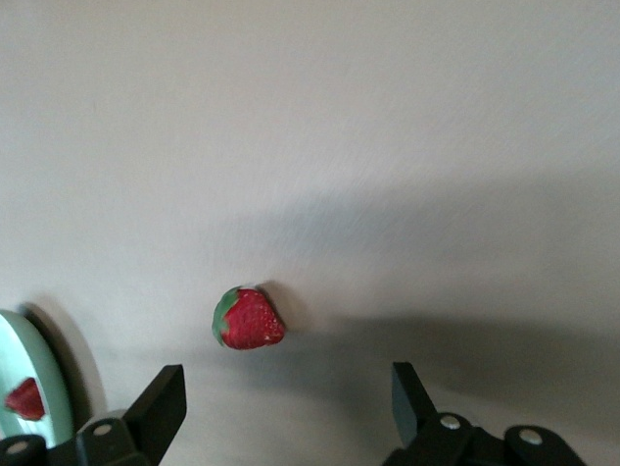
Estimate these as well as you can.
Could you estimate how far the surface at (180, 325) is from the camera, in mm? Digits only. 257
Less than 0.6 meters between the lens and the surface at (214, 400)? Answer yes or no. yes
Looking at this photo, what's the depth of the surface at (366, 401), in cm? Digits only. 18.3
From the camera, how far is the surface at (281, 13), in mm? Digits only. 174
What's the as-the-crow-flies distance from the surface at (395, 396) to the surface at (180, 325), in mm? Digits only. 165
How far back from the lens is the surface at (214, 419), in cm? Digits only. 25.2
